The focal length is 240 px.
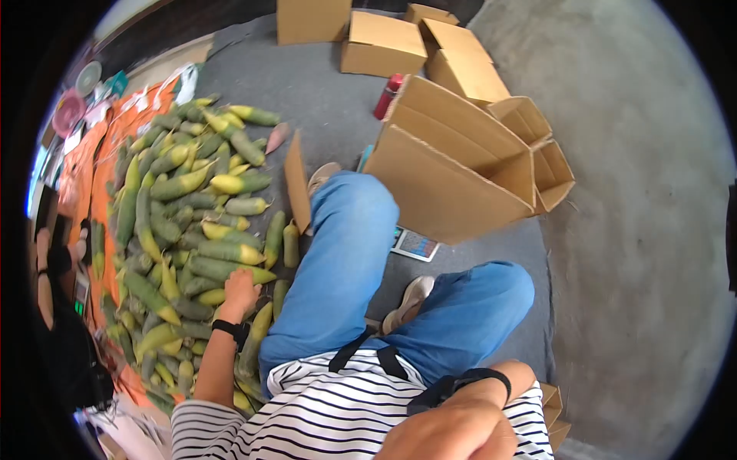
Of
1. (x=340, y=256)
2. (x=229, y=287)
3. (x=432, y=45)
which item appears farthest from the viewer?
(x=432, y=45)

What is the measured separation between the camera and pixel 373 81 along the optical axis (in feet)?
2.836

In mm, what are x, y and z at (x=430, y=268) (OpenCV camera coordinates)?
(158, 104, 819)

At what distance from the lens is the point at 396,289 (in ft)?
2.543

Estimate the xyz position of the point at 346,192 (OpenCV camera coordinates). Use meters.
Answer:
(-0.054, -0.065, 0.322)

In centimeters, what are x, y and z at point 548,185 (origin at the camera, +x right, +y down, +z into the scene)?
(65.1, -21.5, 76.3)

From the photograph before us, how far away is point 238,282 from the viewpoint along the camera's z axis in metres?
0.431

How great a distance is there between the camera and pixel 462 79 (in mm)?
798

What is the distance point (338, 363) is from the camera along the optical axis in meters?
0.326

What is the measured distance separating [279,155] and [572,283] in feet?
4.204

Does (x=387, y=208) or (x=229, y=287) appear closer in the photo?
(x=387, y=208)

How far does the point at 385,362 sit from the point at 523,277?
0.273 m

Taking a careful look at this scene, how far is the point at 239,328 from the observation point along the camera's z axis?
0.377 meters

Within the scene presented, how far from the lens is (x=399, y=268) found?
0.785 m

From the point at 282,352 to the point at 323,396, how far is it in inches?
6.14

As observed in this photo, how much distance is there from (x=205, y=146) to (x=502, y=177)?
36.19 inches

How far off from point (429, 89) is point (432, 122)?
0.315 feet

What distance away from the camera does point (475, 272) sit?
1.357 feet

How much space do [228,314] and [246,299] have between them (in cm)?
5.4

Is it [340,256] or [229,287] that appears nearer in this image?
[340,256]

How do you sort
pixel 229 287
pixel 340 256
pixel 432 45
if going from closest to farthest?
pixel 340 256 → pixel 229 287 → pixel 432 45

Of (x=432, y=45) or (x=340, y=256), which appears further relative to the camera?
(x=432, y=45)

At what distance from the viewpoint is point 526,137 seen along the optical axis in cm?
77.6
